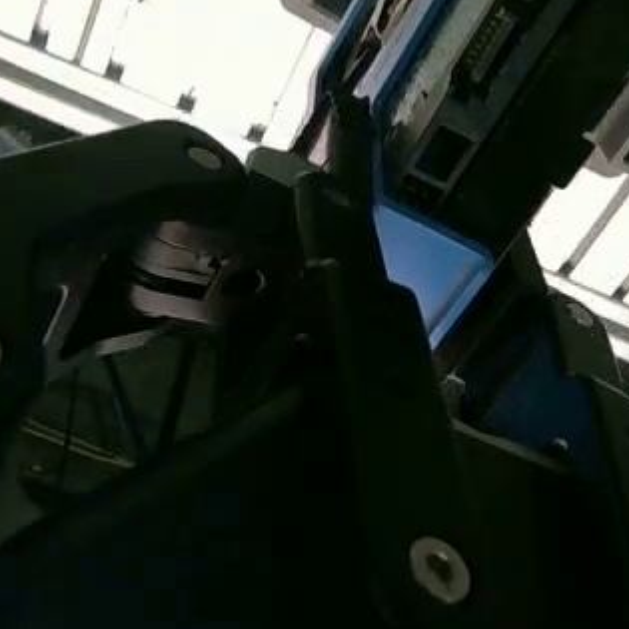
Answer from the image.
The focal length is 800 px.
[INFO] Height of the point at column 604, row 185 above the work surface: 0 millimetres.
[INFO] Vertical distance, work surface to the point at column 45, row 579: 360 millimetres.
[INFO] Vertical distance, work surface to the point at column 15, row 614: 363 millimetres.
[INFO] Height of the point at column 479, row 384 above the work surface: 297 millimetres.
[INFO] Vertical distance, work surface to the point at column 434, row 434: 340 millimetres.
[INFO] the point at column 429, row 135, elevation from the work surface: 290 millimetres.
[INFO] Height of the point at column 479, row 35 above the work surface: 287 millimetres.
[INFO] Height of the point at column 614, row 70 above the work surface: 293 millimetres.
